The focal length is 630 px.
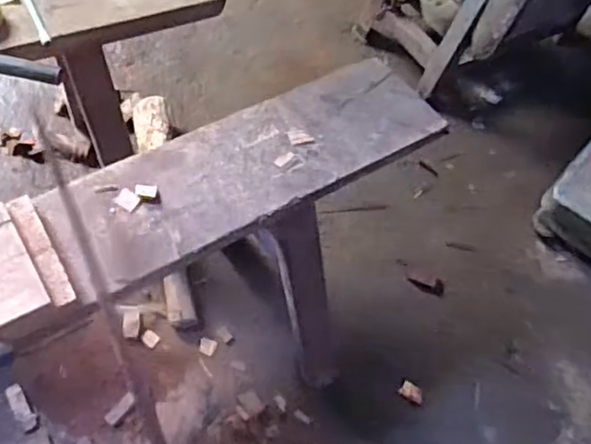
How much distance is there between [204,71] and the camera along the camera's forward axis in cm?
136.9

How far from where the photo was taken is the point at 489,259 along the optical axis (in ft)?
4.116

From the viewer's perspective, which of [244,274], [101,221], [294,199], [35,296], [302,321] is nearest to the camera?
[35,296]

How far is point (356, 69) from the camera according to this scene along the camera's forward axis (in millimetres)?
783

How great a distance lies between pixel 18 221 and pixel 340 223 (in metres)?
0.780

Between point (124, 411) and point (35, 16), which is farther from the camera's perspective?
point (124, 411)

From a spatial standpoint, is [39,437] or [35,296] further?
[39,437]

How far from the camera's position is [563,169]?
1313 mm

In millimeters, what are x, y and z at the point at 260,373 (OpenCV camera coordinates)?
(-64, 242, 1055)

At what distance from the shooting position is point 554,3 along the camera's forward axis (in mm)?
1371

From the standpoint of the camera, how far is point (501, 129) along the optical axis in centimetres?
139.5

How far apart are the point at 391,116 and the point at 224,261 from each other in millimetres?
483

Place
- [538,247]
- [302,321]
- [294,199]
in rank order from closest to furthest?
[294,199] → [302,321] → [538,247]

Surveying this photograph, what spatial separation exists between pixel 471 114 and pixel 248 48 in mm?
512

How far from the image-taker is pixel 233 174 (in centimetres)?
66.7

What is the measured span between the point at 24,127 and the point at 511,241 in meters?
0.974

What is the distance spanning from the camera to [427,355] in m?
1.158

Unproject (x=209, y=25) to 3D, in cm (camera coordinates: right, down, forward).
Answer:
(-20.7, -47.1, 146.5)

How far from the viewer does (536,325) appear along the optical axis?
48.28 inches

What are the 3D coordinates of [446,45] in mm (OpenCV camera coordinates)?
(299, -363, 1324)

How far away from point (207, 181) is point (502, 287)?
764 mm

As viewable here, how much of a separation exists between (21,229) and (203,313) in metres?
0.560

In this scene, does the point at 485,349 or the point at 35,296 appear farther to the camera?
the point at 485,349
